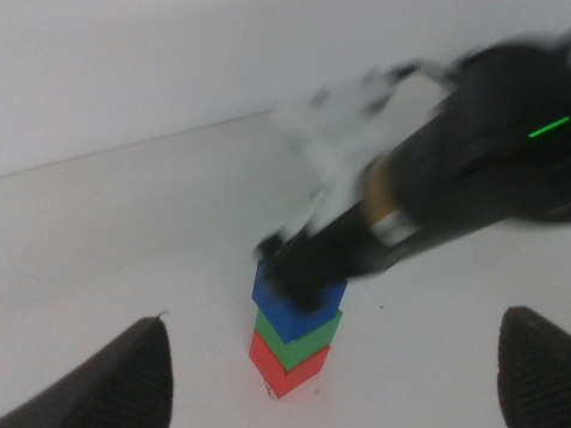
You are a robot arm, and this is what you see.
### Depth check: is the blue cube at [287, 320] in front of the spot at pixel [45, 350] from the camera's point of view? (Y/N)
Y

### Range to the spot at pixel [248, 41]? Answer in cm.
69.5 cm

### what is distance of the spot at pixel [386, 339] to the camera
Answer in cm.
54.3 cm

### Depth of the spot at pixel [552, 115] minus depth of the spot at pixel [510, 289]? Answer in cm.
-41.6 cm

